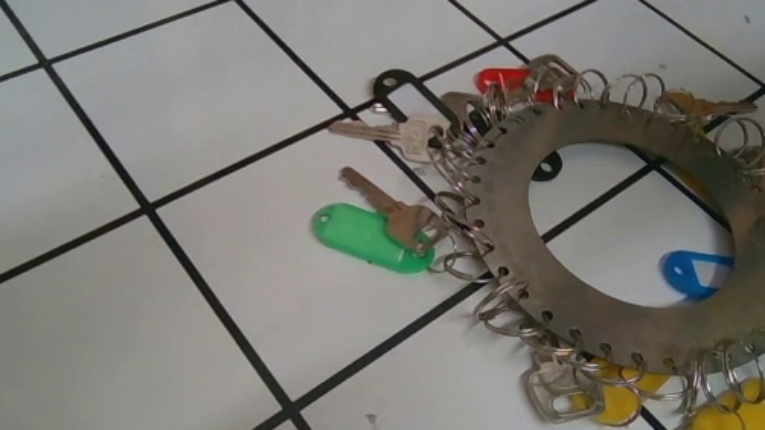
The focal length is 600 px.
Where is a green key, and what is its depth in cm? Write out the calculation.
Pixel: (346, 227)
Edge pixels: (314, 215), (432, 260)
Apparent span = sqrt((432 - 314)**2 + (260 - 215)**2) = 126 px
Actual span ~ 5.0 cm
Distance = focal length * actual span / apparent span = 600 * 5.0 / 126 = 23.8 cm
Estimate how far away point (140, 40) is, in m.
0.287
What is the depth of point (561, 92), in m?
0.287
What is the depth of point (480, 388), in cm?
21.0
